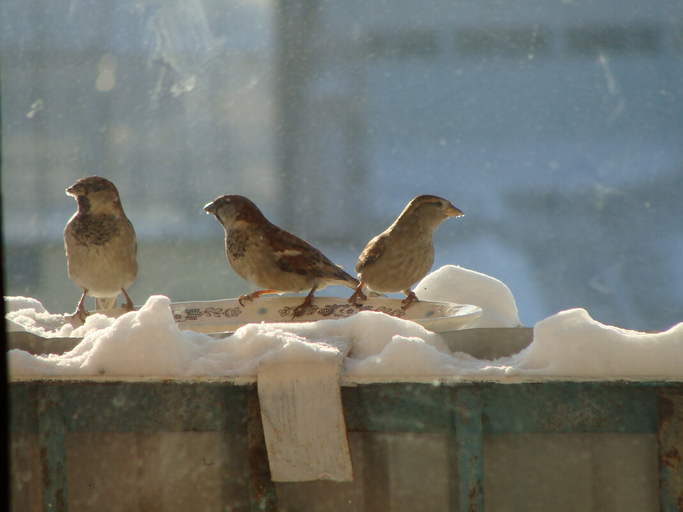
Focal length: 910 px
> In the real world, how long is the white ceramic plate in inches?
9.8 inches
> From where this photo was taken, how far away is the white ceramic plate in inches?
29.5 inches
